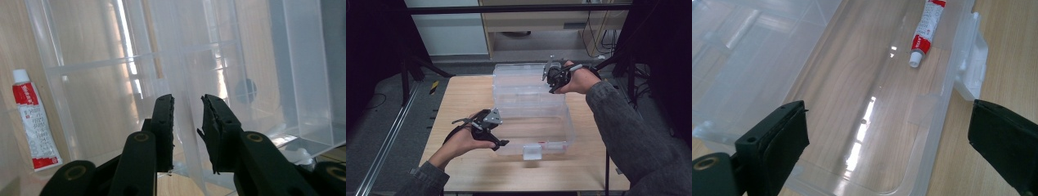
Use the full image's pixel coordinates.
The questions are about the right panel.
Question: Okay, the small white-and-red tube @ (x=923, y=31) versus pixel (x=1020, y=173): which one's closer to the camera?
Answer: pixel (x=1020, y=173)

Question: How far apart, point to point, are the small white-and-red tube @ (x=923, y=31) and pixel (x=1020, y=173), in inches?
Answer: 9.1 in

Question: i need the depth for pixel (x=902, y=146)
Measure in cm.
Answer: 22.7 cm

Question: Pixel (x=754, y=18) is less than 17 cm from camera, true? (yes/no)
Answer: no

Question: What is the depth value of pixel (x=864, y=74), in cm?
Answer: 26.8 cm

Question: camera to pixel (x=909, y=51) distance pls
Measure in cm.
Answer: 27.1 cm

